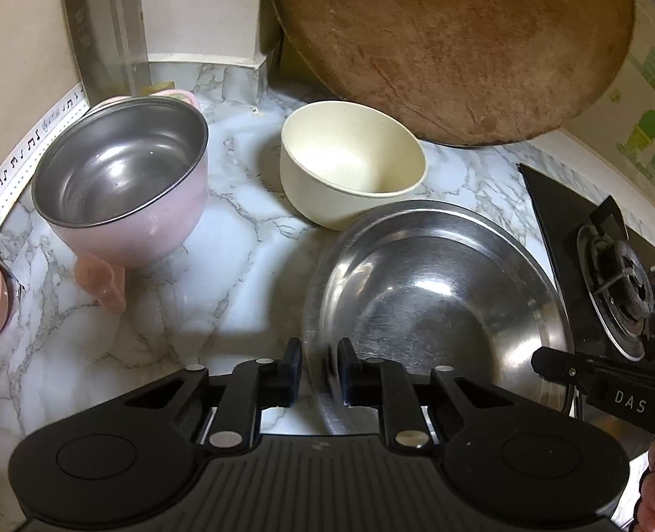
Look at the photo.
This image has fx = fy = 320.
- From where the camera is, is the surface at column 529, row 182 the more distant one compared to the surface at column 134, row 154? True or false?
- true
- Guess how far the surface at column 187, row 255 is from the lens.
- 21.0 cm
- Which is the more distant of the surface at column 344, row 66 and the surface at column 445, row 278?
- the surface at column 344, row 66
- What depth would a depth sensor at the camera report for the surface at column 375, row 320?
- 19.5 cm
- Along the viewing direction, how far away is the surface at column 245, row 353?
- 18.6 cm
